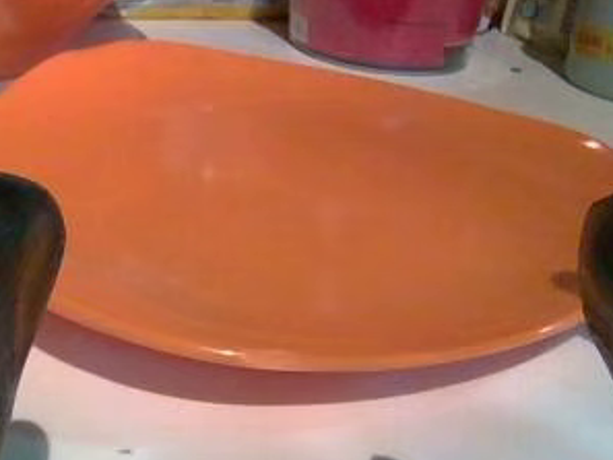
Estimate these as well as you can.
more distant: the point at [248, 399] or the point at [42, 73] - The point at [42, 73]
the point at [372, 9] depth from viewpoint - 429 millimetres
sensor-to-point at [302, 300] distance - 218 millimetres
the point at [382, 192] depth (from camera) - 293 millimetres
